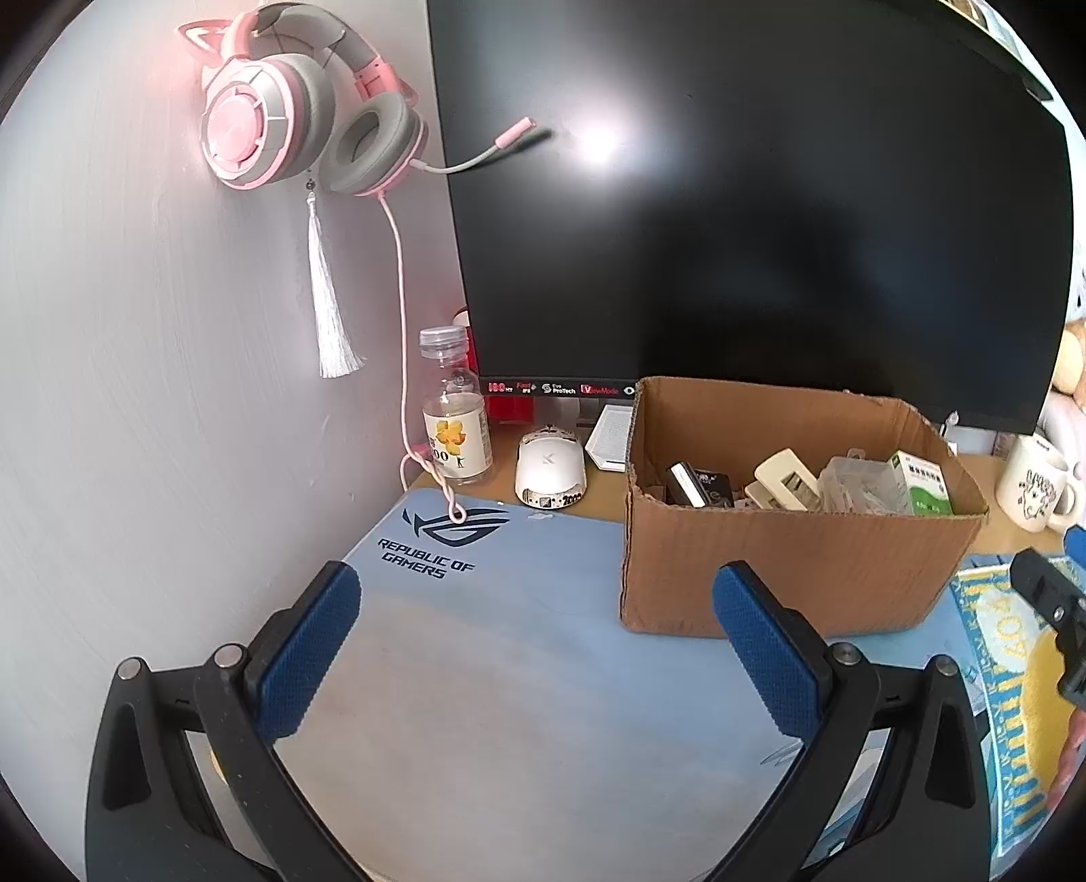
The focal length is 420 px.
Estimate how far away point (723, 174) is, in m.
0.213
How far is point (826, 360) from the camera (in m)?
0.263
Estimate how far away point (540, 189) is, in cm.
25.1
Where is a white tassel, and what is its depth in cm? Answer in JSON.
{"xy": [330, 299], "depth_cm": 28.6}
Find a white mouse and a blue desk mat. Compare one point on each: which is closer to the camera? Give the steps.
White mouse: at (551, 469), depth ≈ 35.9 cm
Blue desk mat: at (475, 644), depth ≈ 23.8 cm
Depths: 23.8 < 35.9
Answer: blue desk mat
